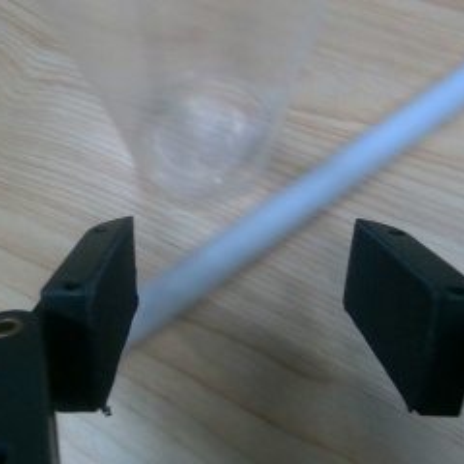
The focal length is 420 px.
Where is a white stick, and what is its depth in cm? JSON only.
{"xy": [176, 289], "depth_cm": 12.2}
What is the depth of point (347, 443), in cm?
11.0
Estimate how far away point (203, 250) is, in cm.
12.6
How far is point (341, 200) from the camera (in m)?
0.134
